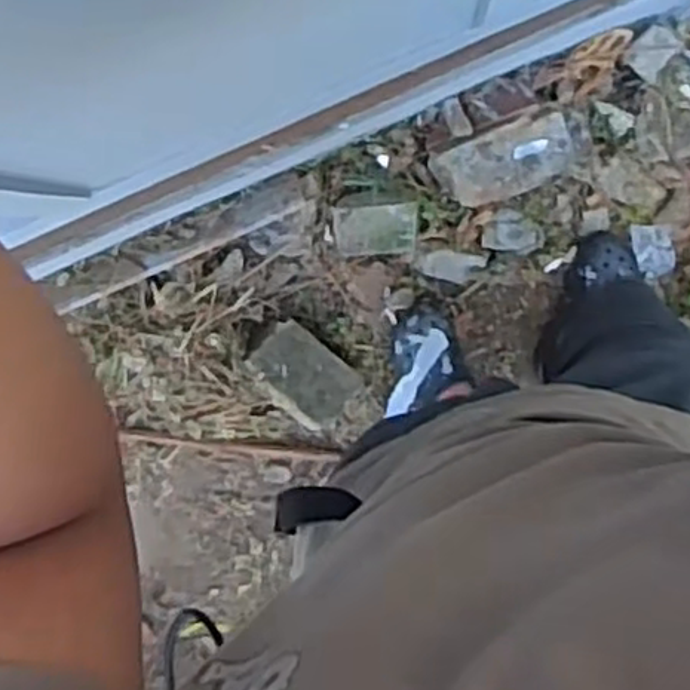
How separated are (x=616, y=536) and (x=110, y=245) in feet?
3.74

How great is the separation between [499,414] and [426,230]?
91.4 cm

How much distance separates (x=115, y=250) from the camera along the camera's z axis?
58.44 inches

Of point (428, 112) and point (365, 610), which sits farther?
point (428, 112)

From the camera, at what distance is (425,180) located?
146.1cm

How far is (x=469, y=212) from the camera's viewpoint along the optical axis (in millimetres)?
1477

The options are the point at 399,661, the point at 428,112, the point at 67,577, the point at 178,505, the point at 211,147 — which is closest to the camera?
the point at 399,661

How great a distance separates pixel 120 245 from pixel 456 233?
1.673 ft

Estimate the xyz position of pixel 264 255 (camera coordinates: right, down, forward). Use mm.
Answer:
(-122, -139, 1496)

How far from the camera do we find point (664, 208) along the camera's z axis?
59.90 inches

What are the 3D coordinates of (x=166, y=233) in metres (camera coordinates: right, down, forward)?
(-0.268, -0.170, 1.477)

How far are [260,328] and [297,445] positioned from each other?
0.705 feet

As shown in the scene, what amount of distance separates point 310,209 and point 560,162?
1.253 ft

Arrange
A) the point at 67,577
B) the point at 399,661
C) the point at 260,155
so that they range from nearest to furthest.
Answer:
the point at 399,661 < the point at 67,577 < the point at 260,155

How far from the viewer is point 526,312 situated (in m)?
1.58

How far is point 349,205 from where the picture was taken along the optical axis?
4.770 feet

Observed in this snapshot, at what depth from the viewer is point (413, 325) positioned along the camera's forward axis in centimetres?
154.1

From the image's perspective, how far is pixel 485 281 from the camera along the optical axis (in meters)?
1.56

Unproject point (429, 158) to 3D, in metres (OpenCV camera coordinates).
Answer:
(0.127, -0.282, 1.445)

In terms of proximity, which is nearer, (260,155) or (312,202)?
(260,155)

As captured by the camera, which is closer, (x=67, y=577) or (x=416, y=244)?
(x=67, y=577)

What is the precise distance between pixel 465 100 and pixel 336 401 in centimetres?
50.2

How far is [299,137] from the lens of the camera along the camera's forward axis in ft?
4.19
